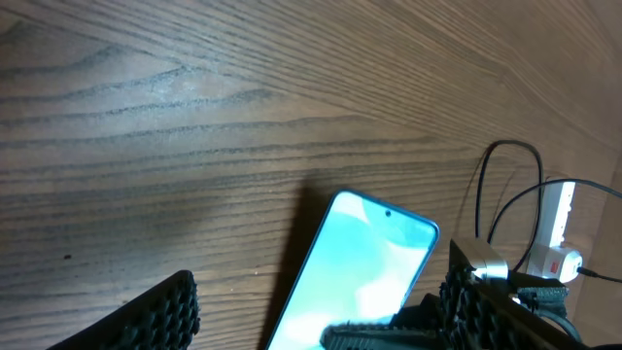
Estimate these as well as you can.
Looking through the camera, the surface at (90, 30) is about 14.3 cm away.
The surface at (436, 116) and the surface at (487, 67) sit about 10.1 cm from each other.
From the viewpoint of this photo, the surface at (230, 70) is 18.3 cm away.
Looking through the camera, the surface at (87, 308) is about 16.4 cm away.
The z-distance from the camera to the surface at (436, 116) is 30.6 cm.
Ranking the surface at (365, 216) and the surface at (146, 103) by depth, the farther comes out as the surface at (365, 216).
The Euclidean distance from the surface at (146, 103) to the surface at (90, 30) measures 3.8 cm.
